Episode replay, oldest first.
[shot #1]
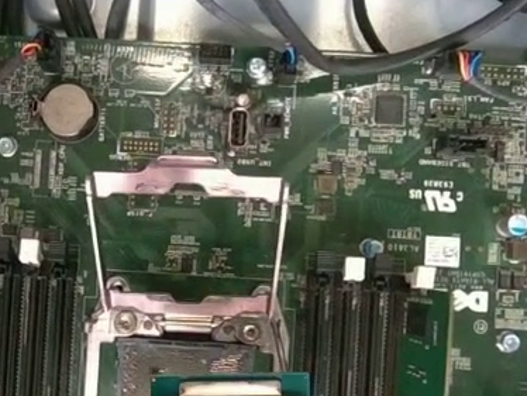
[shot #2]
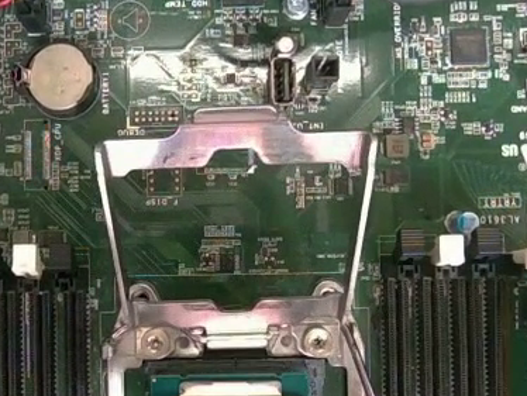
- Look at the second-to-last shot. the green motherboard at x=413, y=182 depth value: 22 cm
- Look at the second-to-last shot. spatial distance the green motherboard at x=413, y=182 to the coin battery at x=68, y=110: 13 cm
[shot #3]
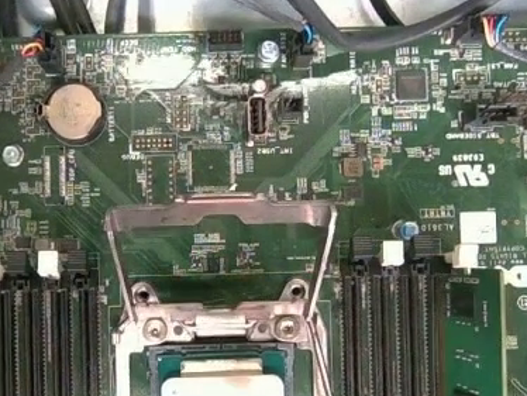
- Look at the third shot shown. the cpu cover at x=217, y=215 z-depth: 20 cm
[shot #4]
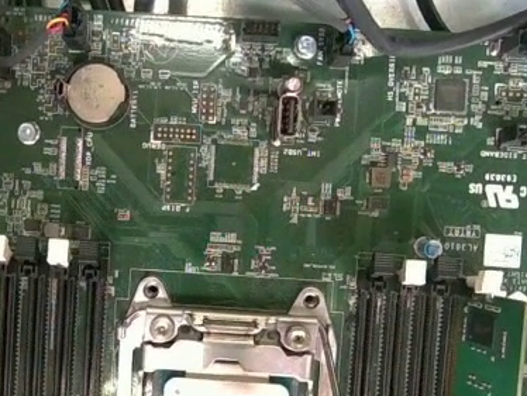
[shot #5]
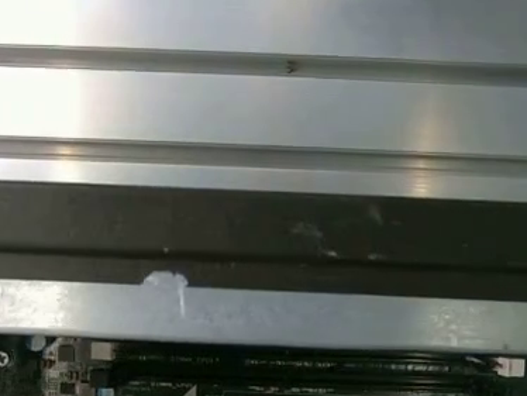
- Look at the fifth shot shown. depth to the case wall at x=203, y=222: 7 cm
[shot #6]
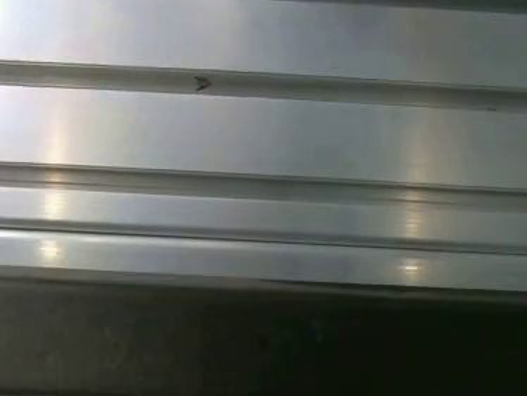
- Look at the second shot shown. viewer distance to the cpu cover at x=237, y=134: 17 cm
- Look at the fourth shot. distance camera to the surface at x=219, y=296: 19 cm
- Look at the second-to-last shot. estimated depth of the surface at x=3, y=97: 24 cm
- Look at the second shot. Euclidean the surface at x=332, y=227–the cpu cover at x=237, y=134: 4 cm
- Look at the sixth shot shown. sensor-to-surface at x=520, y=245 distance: 23 cm
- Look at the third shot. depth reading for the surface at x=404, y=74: 21 cm
